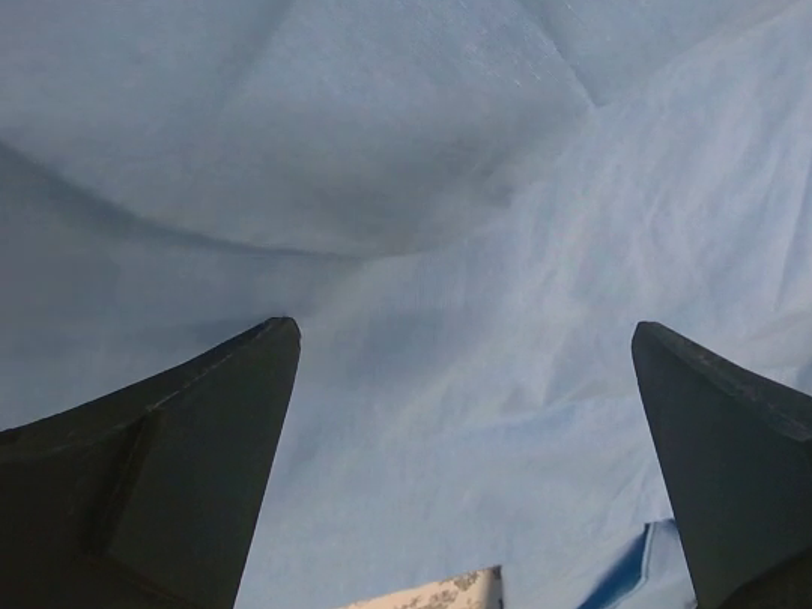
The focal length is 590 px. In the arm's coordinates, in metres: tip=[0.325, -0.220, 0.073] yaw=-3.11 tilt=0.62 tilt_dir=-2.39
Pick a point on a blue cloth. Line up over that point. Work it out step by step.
Blue cloth: at (472, 136)
Going straight down, the gripper lands at: (387, 249)
Error right in the picture ≈ 0.030 m
Error up in the picture ≈ 0.034 m
Picture right, in the arm's axes = (cos(yaw), sin(yaw)) = (cos(-3.11), sin(-3.11)) = (-1.000, -0.032)
Picture up, in the arm's axes = (-sin(yaw), cos(yaw)) = (0.032, -1.000)
Move = error right × picture right + error up × picture up = 0.030 × (-1.000, -0.032) + 0.034 × (0.032, -1.000) = (-0.029, -0.035) m
Target = tip + move = (0.325, -0.220) + (-0.029, -0.035) = (0.296, -0.255) m
Length of the move = √((-0.029)² + (-0.035)²) = 0.045 m
Lined up already (within 0.02 m)? 0.045 ≥ 0.02, so no
